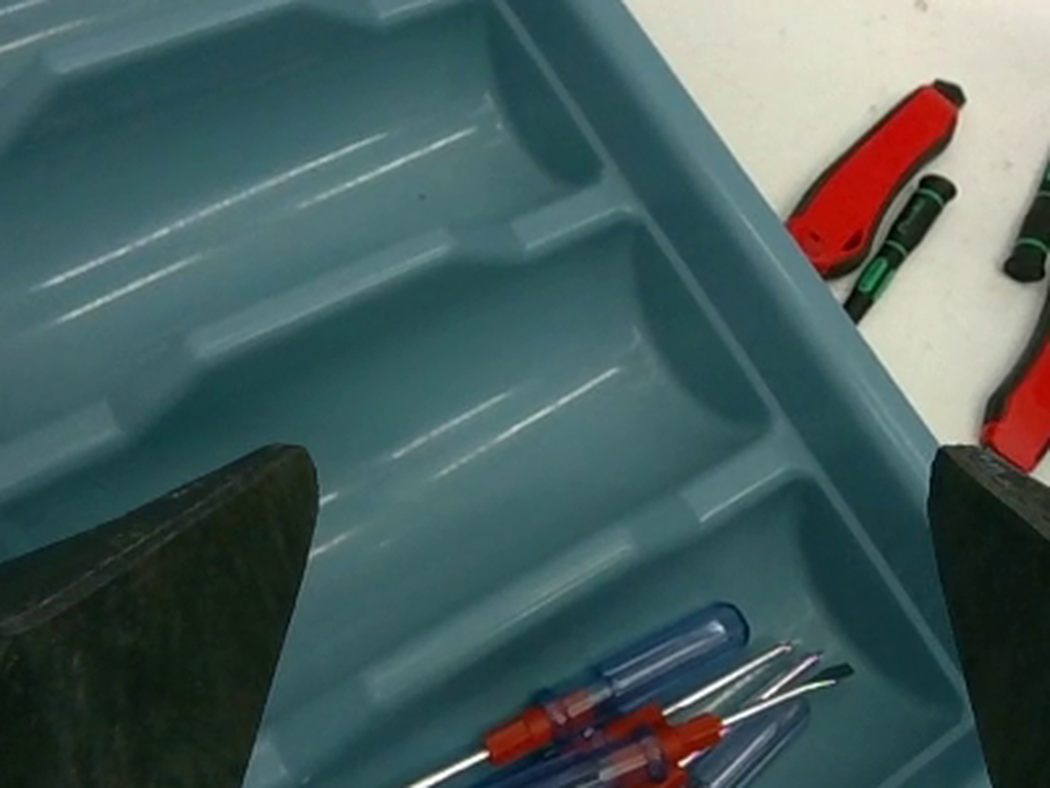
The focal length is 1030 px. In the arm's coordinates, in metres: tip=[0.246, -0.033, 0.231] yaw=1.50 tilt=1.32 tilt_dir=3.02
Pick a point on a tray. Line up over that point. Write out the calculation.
Tray: at (242, 119)
Where the gripper would land: (523, 656)
Error right in the image: about -0.119 m
Error up in the image: about 0.200 m
Image right, in the arm's axes = (cos(yaw), sin(yaw)) = (cos(1.50), sin(1.50)) = (0.071, 0.997)
Image up, in the arm's axes = (-sin(yaw), cos(yaw)) = (-0.997, 0.071)
Move = error right * image right + error up * image up = -0.119 * (0.071, 0.997) + 0.200 * (-0.997, 0.071) = (-0.208, -0.104) m
Target = tip + move = (0.246, -0.033) + (-0.208, -0.104) = (0.038, -0.137) m
Distance to move = sqrt((-0.208)^2 + (-0.104)^2) = 0.233 m
Lined up to begin with (within 0.02 m)? 0.233 >= 0.02, so no
